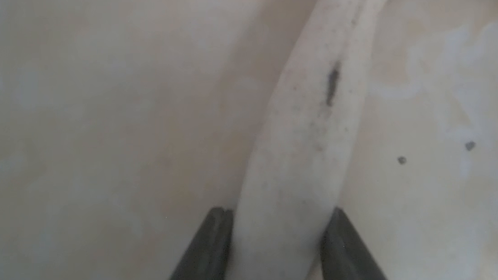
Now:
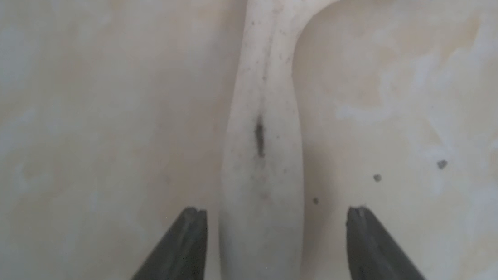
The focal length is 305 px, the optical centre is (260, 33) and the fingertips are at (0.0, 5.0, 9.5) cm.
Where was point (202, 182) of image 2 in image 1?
[208, 167]
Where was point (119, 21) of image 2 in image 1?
out of view
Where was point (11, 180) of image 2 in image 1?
out of view
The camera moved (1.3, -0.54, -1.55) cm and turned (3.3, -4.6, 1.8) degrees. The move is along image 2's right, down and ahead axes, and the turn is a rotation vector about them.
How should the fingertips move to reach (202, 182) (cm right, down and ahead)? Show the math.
Same point in image 1: (208, 167)
Lens distortion: small
Without the rotation = (208, 167) rotated by (-3.3, 4.6, -1.8) degrees = (236, 188)
Disparity in x = 236 - 202 = 34 px
Pixels from centre = 236 - 260 = -24 px
Depth = (focal length * move right - pixels from centre * move ahead) / disparity = (305 * 1.3 - (-24) * (-1.55)) / 34 = (396.5 - 37.2) / 34 = 359.3 / 34 = 10.6 cm
Right of the camera ~ -2.0 cm
Down from the camera ~ 4.9 cm
From the fingertips = (right, down, depth) - fingertips = (-2.0, 4.9, 10.6) - (0.0, 5.0, 9.5) = (-2.0, -0.1, 1.1) cm
Between the fingers? maybe
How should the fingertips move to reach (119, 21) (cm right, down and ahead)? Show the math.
Same point in image 1: out of view, so can't triangulate
Estimated depth ~ 12.2 cm
Right of the camera = (x - centre x) * depth / focal length = (119 - 260) * 12.2 / 305 = -5.6 cm
Down from the camera = (y - centre y) * depth / focal length = (21 - 33) * 12.2 / 305 = -0.5 cm
From the fingertips = (right, down, depth) - fingertips = (-5.6, -0.5, 12.2) - (0.0, 5.0, 9.5) = (-5.6, -5.5, 2.7) cm
Between the fingers? no
